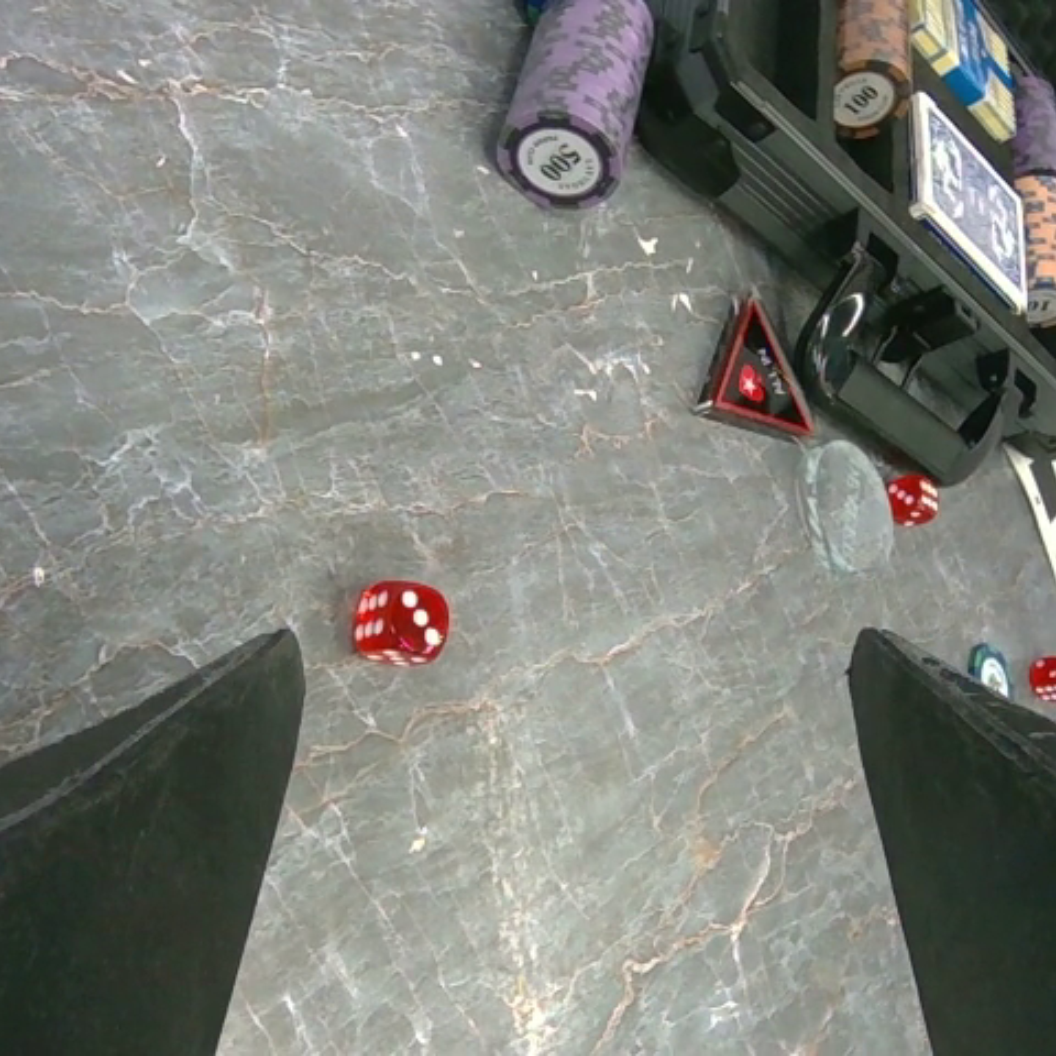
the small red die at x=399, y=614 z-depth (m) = 0.229
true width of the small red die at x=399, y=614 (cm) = 2.3
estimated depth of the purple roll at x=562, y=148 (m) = 0.294
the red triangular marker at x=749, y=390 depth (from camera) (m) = 0.363
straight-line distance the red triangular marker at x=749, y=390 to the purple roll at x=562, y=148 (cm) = 11.8
